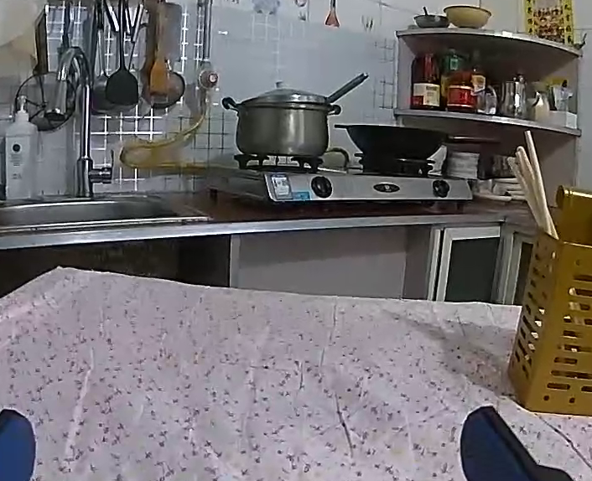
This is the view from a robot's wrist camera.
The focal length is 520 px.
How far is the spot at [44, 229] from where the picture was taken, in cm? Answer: ~87.1 centimetres
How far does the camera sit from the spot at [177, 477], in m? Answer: ~0.249 metres
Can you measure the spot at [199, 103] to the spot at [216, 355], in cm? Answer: ~124.8 centimetres
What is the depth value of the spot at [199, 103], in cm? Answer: ~151.8 centimetres
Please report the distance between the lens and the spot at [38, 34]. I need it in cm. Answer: ~121.6 centimetres
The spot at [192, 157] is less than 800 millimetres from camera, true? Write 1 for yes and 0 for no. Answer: 0
